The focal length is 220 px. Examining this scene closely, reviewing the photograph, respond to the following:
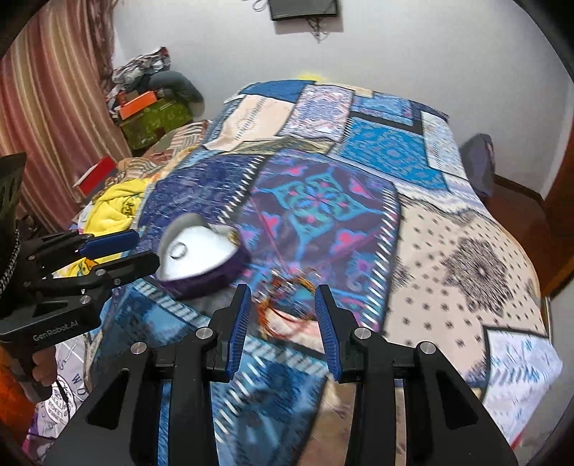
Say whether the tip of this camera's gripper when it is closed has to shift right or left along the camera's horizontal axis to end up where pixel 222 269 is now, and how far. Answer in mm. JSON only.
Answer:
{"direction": "left", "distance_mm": 56}

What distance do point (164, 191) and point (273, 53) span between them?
1319 mm

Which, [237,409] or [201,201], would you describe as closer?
[237,409]

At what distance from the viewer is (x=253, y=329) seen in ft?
0.629

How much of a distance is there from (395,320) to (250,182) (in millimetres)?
253

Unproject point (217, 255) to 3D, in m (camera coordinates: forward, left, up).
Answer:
(0.228, 0.066, -0.019)

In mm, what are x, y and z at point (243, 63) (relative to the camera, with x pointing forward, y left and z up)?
(1153, 248, 1188)

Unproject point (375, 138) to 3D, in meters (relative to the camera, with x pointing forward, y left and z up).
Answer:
(0.497, -0.249, 0.256)

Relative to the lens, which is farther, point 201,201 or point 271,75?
point 271,75

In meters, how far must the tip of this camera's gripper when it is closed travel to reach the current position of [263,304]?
0.087

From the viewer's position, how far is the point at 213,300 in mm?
215

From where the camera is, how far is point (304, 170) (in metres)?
0.303

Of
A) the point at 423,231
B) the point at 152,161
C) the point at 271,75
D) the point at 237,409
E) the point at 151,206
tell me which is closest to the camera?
the point at 237,409

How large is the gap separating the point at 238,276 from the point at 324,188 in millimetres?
154

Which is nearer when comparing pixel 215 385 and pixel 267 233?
pixel 215 385

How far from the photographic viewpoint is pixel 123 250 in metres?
0.158

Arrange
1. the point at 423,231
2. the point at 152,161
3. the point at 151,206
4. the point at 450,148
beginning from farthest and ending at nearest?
1. the point at 152,161
2. the point at 450,148
3. the point at 151,206
4. the point at 423,231

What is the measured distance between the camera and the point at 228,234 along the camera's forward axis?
0.801 ft

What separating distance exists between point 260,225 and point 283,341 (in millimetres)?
142

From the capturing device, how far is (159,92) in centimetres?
115.8

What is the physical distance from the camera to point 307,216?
0.837 ft

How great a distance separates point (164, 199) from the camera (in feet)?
1.084

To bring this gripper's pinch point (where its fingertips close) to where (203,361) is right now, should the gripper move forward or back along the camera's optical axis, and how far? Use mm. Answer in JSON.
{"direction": "back", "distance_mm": 66}

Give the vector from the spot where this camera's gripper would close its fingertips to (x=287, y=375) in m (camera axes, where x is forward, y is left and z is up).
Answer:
(0.031, -0.005, -0.080)

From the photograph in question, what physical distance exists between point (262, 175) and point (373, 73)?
1.257 metres

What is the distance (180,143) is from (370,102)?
0.887 meters

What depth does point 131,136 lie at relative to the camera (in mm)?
1343
